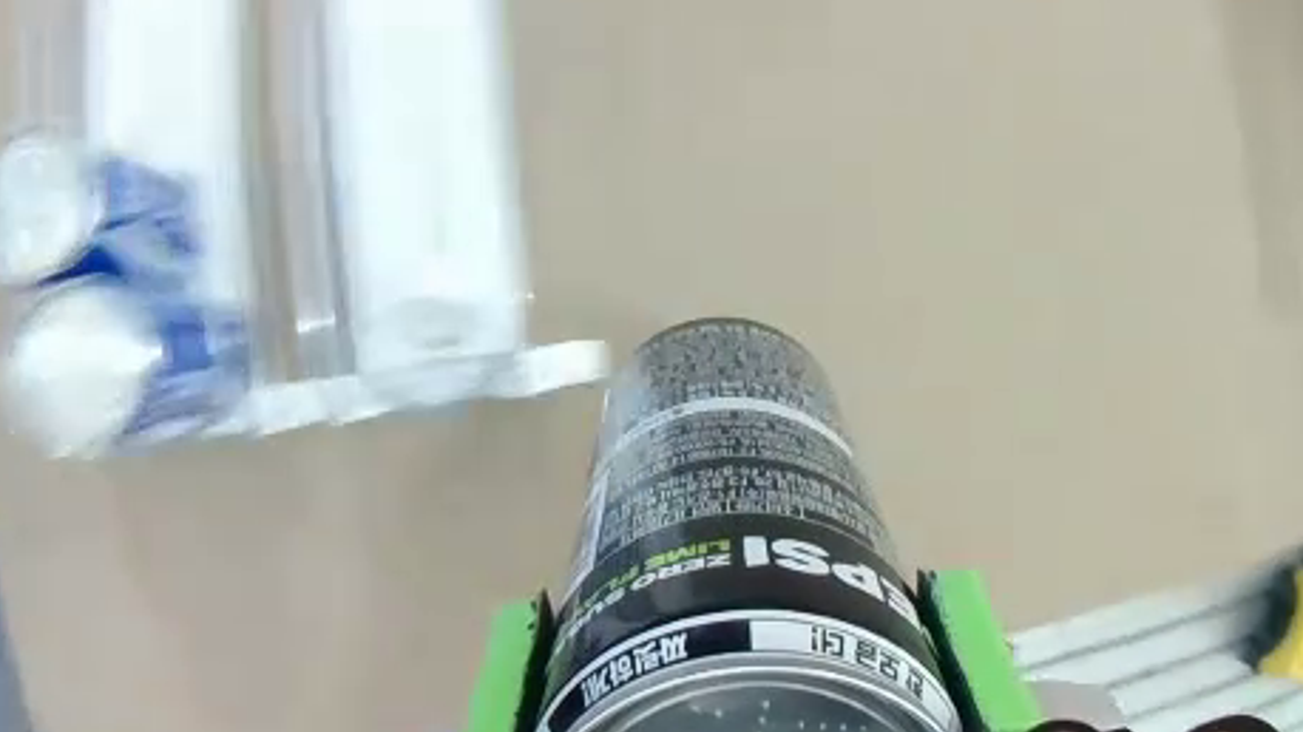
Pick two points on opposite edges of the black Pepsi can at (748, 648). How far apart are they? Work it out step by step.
True size ≈ 4.6 cm
Opposite edges: (552, 648), (935, 648)
Size in the image = 935 - 552 = 383 px
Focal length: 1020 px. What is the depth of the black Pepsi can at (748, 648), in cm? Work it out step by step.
Distance = focal length * true size / size in the image = 1020 * 4.6 / 383 = 12.3 cm
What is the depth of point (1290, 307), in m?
0.504
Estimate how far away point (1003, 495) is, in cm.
47.2
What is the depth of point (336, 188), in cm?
41.6
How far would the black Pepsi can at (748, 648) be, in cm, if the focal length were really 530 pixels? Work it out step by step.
Distance = focal length * true size / size in the image = 530 * 4.6 / 383 = 6.4 cm
